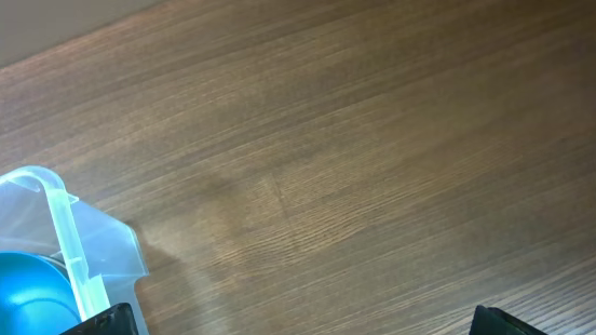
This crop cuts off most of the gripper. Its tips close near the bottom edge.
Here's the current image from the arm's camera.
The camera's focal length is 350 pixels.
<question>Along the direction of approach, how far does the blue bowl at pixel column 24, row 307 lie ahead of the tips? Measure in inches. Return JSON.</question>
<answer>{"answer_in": 7.9}</answer>
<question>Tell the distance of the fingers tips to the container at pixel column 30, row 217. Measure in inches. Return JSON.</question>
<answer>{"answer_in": 13.0}</answer>
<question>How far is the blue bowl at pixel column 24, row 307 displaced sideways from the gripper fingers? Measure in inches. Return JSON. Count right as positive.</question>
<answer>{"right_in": -11.7}</answer>
